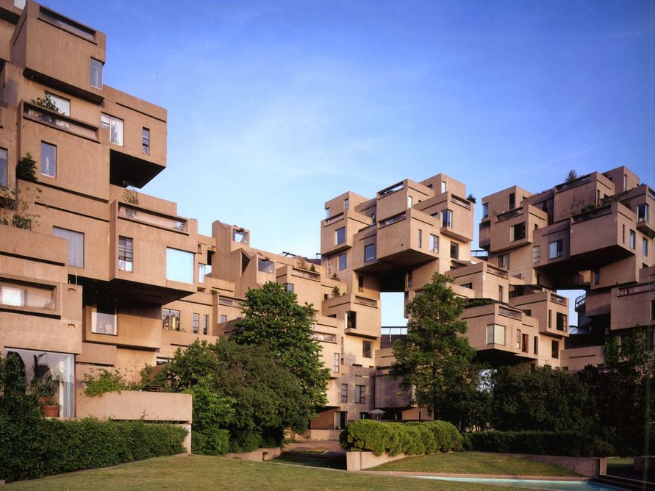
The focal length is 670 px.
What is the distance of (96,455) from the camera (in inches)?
902

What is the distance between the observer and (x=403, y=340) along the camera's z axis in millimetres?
46680

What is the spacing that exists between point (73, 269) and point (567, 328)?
4660 cm

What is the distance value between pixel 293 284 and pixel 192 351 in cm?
2412

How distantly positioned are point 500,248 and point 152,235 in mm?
43293

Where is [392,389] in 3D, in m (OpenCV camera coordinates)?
(5.50, 12.22, 57.12)

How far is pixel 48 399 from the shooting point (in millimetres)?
24159

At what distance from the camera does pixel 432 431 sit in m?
33.6

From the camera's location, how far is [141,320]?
35988 millimetres

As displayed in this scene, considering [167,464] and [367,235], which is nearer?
[167,464]

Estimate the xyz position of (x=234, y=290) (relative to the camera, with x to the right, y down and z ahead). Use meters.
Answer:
(-7.70, 3.73, 55.37)

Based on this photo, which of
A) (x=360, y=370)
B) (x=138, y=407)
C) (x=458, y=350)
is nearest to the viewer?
(x=138, y=407)

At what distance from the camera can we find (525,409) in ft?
126

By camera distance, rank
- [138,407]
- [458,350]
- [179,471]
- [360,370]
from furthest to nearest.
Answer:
[360,370], [458,350], [138,407], [179,471]

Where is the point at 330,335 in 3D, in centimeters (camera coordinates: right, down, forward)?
(24, 728, 5431)

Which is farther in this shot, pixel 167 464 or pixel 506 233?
pixel 506 233

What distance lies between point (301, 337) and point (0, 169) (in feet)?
63.4

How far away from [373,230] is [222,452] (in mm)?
33891

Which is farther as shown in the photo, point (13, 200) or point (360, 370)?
point (360, 370)

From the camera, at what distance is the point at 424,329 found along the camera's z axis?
4143cm

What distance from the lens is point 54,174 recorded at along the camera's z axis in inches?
1226

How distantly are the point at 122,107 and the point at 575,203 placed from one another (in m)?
45.6

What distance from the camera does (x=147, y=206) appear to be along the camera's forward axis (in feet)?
116
